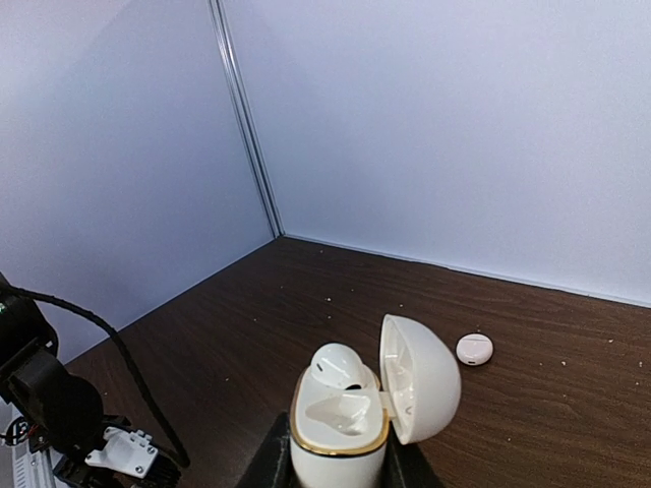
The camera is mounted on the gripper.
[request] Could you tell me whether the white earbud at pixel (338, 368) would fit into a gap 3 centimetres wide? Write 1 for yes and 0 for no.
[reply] 1
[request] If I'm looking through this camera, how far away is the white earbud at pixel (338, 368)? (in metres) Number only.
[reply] 0.09
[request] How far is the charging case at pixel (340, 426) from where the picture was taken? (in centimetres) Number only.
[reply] 7
